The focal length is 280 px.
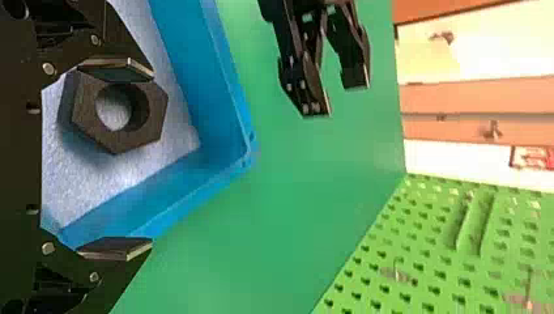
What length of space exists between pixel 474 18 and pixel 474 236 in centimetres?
206.5

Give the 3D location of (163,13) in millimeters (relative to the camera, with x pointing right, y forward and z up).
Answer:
(-132, 322, 168)

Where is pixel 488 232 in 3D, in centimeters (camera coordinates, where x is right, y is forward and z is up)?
(55.2, 73.5, -19.1)

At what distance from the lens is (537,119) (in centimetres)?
134.9

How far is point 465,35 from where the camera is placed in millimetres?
2156

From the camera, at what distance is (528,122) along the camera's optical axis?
1.351 m

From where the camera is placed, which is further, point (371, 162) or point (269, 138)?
point (371, 162)

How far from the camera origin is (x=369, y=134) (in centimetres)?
81.7

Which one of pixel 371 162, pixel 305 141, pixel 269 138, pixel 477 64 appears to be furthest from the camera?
pixel 477 64

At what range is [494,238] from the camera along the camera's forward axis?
72.7cm

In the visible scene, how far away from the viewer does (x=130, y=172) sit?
0.331 meters

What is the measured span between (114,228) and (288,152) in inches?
14.12

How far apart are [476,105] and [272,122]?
5.433ft

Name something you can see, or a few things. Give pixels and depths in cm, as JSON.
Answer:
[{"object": "nut", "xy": [140, 134], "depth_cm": 28.8}, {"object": "bin", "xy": [216, 123], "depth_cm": 36.0}]

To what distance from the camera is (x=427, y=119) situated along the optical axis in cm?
165.4

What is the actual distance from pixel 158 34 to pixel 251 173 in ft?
0.849

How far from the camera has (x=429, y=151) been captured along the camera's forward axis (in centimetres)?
135.6

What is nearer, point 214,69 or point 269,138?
point 214,69
